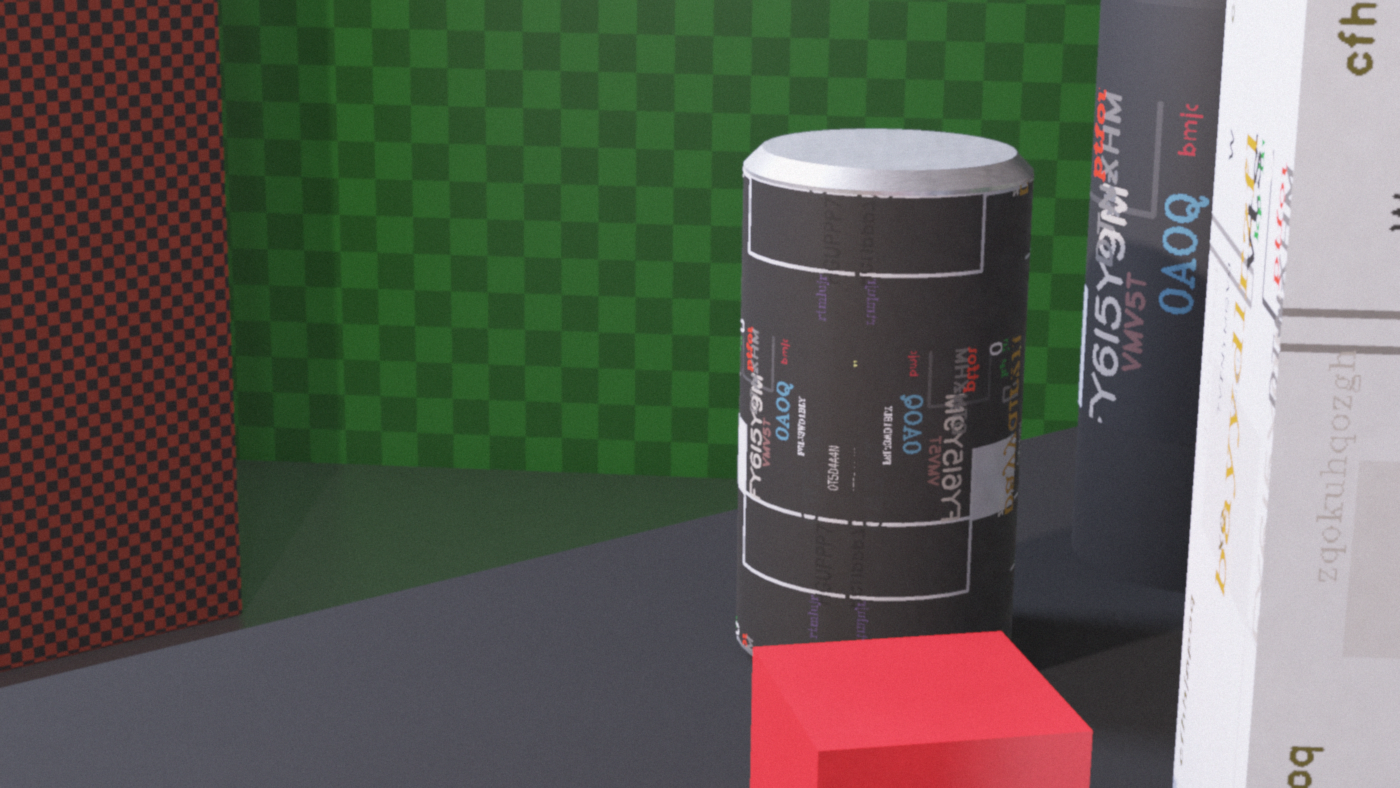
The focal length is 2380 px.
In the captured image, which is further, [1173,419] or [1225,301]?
[1173,419]

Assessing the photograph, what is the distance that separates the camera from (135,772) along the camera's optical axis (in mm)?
500

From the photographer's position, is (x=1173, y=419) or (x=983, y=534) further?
(x=1173, y=419)

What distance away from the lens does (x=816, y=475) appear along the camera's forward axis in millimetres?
532

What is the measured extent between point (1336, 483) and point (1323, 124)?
51 millimetres

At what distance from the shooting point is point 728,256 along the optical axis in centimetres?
375.8

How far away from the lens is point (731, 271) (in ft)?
12.348

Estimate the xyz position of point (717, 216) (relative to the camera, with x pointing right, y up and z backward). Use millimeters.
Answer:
(28, 280, -3743)

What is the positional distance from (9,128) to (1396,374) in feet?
8.906

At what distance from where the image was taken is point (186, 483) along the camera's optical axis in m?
3.118

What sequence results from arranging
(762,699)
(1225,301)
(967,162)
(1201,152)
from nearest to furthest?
1. (1225,301)
2. (762,699)
3. (967,162)
4. (1201,152)

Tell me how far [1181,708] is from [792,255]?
0.497ft

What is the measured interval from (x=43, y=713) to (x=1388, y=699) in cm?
31.0

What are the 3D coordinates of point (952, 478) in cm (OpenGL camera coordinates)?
(5.6, -1.9, -53.1)

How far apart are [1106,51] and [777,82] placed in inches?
121.93

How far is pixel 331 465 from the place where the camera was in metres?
3.896

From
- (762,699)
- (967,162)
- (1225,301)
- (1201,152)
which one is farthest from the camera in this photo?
(1201,152)

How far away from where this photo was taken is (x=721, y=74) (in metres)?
3.684

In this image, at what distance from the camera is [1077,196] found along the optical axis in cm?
368.3

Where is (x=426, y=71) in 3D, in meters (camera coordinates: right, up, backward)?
(-0.429, 0.506, -3.725)

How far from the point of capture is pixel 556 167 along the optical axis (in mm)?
3746

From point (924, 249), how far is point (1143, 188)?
10.7cm
